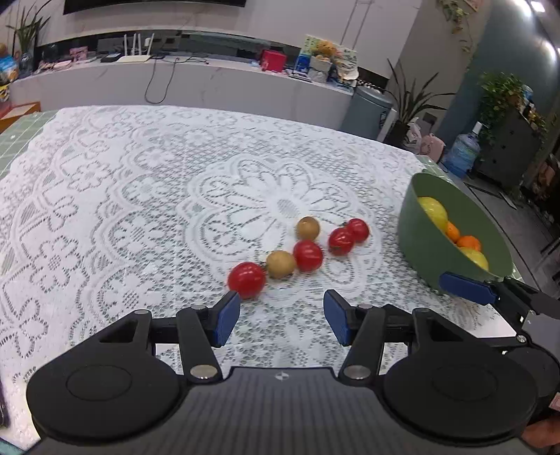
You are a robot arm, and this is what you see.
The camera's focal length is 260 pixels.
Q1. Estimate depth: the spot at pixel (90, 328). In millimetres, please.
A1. 160 millimetres.

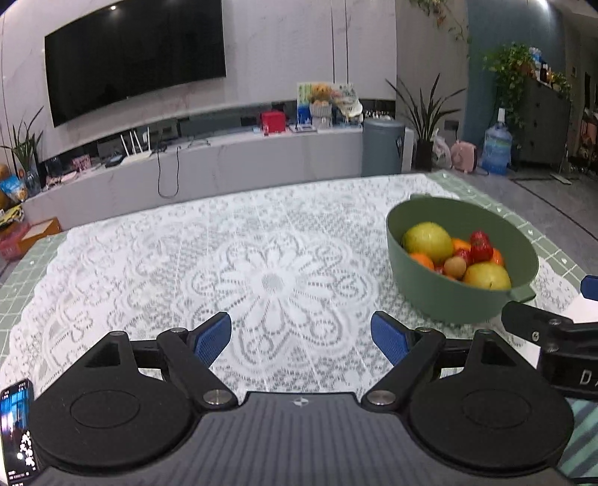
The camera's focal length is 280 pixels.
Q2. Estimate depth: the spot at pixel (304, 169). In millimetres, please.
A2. 1656 millimetres.

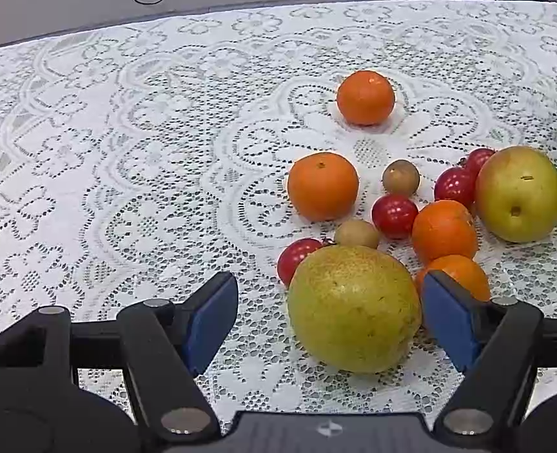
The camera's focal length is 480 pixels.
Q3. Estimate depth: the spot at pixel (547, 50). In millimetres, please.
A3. 471 millimetres.

